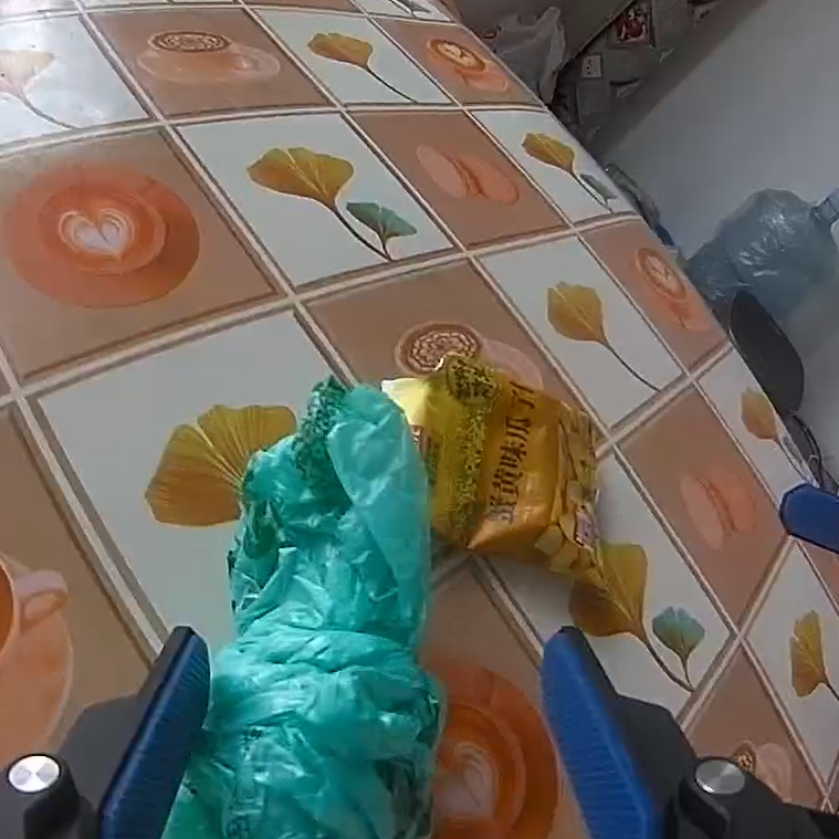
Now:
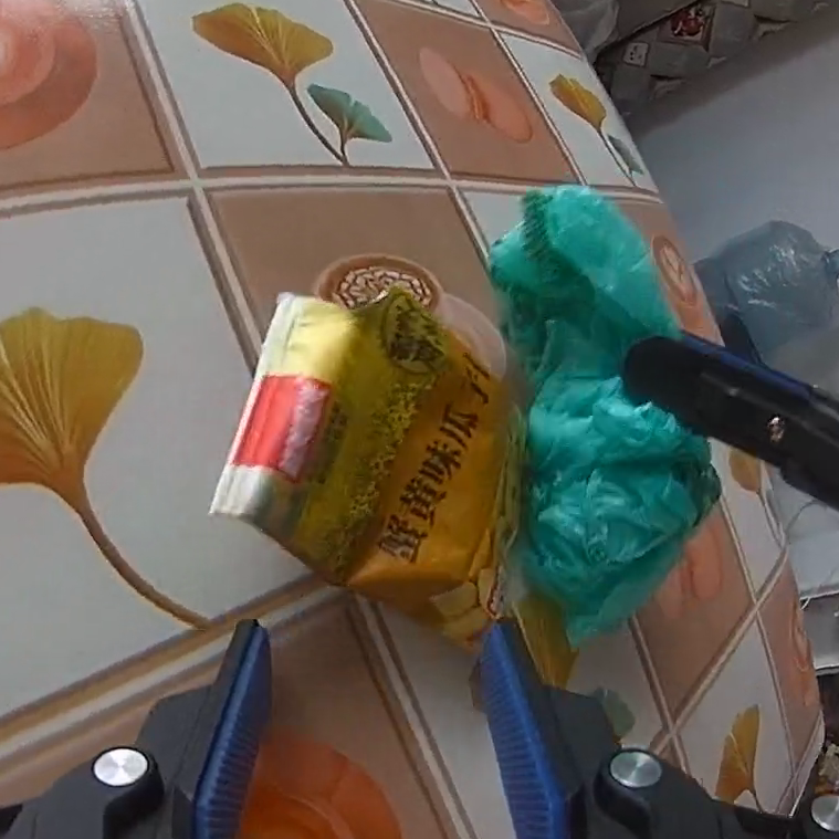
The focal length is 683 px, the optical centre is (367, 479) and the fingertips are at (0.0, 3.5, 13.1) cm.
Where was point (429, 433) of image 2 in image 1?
[499, 438]
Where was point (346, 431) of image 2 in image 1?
[441, 451]
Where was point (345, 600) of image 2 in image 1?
[469, 561]
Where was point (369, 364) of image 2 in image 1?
[445, 407]
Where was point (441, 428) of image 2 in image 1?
[507, 432]
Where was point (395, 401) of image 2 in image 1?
[469, 425]
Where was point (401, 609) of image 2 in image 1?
[511, 556]
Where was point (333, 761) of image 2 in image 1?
[484, 675]
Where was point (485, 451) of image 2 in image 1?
[542, 439]
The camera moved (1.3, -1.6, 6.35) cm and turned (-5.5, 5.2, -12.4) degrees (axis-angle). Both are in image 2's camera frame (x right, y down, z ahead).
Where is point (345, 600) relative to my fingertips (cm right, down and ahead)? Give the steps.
Match in image 1: (469, 561)
Lens distortion: small
With the camera's turn undone = (469, 561) rotated by (5.5, -5.2, 12.4) degrees = (394, 508)
Parallax in y = 508 - 600 = -92 px
Pixels from centre = 508 - 479 = 29 px
Depth = (focal length * move down - pixels from centre * move ahead) / parallax = (683 * (-1.6) - 29 * 6.35) / (-92) = (-1092.8 - 184.15) / (-92) = -1276.95 / (-92) = 13.9 cm
Right of the camera = (x - centre x) * depth / focal length = (345 - 367) * 13.9 / 683 = -0.4 cm
Down from the camera = (y - centre y) * depth / focal length = (600 - 479) * 13.9 / 683 = 2.5 cm
From the fingertips = (right, down, depth) - fingertips = (-0.4, 2.5, 13.9) - (0.0, 3.5, 13.1) = (-0.4, -1.0, 0.8) cm
Between the fingers? maybe
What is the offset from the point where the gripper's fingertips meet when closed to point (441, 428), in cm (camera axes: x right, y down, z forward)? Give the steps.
Match in image 1: (507, 432)
Lens distortion: small
With the camera's turn undone = (507, 432) rotated by (5.5, -5.2, 12.4) degrees = (459, 392)
Parallax in y = 392 - 428 = -36 px
Pixels from centre = 392 - 479 = -87 px
Depth = (focal length * move down - pixels from centre * move ahead) / parallax = (683 * (-1.6) - (-87) * 6.35) / (-36) = (-1092.8 - (-552.45)) / (-36) = -540.35 / (-36) = 15.0 cm
Right of the camera = (x - centre x) * depth / focal length = (441 - 367) * 15.0 / 683 = 1.6 cm
Down from the camera = (y - centre y) * depth / focal length = (428 - 479) * 15.0 / 683 = -1.1 cm
From the fingertips = (right, down, depth) - fingertips = (1.6, -1.1, 15.0) - (0.0, 3.5, 13.1) = (1.6, -4.6, 1.9) cm
Between the fingers? no
